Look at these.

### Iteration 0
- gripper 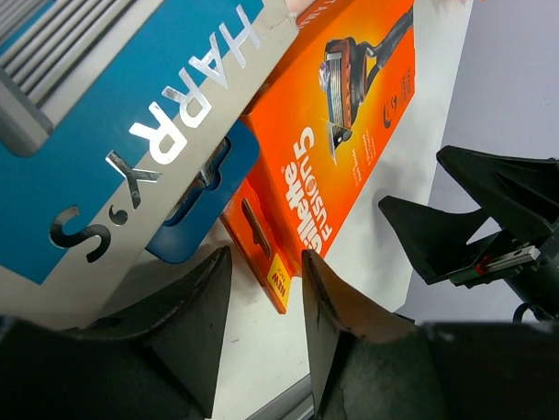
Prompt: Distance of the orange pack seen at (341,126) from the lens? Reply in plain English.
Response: The range from the camera to the orange pack seen at (341,126) is 7.1 in.


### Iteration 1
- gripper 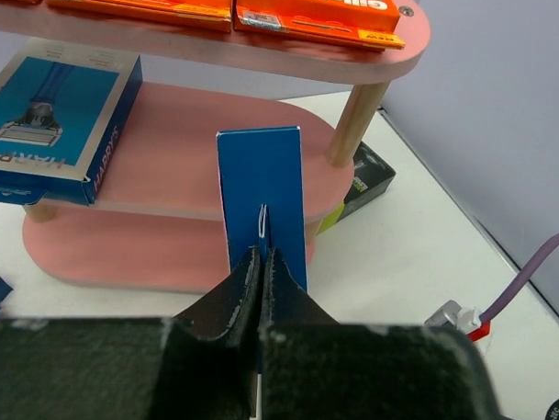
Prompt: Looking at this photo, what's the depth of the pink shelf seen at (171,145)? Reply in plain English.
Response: The distance between the lens and the pink shelf seen at (171,145) is 14.7 in.

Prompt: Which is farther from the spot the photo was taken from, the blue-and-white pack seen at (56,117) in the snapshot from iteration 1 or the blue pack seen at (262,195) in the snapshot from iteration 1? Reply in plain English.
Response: Seen from the camera, of the blue-and-white pack seen at (56,117) in the snapshot from iteration 1 and the blue pack seen at (262,195) in the snapshot from iteration 1 the further one is the blue-and-white pack.

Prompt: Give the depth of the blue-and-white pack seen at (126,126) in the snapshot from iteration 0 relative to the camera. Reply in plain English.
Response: The estimated depth of the blue-and-white pack seen at (126,126) in the snapshot from iteration 0 from the camera is 3.0 in.

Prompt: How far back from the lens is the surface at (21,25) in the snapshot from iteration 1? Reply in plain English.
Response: From where the picture was taken, the surface at (21,25) in the snapshot from iteration 1 is about 7.7 in away.

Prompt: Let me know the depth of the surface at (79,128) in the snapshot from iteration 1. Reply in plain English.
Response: Looking through the camera, the surface at (79,128) in the snapshot from iteration 1 is about 12.6 in away.

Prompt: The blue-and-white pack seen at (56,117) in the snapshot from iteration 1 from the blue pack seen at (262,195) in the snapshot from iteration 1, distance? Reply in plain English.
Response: The direct distance between the blue-and-white pack seen at (56,117) in the snapshot from iteration 1 and the blue pack seen at (262,195) in the snapshot from iteration 1 works out to 10.4 in.

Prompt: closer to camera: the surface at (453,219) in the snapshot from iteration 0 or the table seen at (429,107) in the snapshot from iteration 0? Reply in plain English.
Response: In the depth comparison of the surface at (453,219) in the snapshot from iteration 0 and the table seen at (429,107) in the snapshot from iteration 0, the closer one is the surface at (453,219) in the snapshot from iteration 0.

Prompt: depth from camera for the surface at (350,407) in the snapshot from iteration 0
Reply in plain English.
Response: In camera coordinates, the surface at (350,407) in the snapshot from iteration 0 has a depth of 2.5 in.

